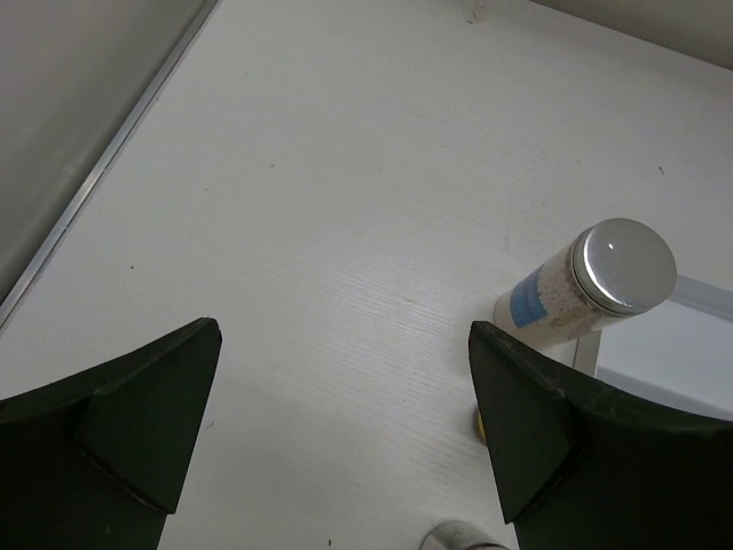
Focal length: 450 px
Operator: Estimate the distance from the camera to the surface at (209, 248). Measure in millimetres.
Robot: around 402 mm
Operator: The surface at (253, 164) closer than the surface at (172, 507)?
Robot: nope
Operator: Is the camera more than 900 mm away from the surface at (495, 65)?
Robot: nope
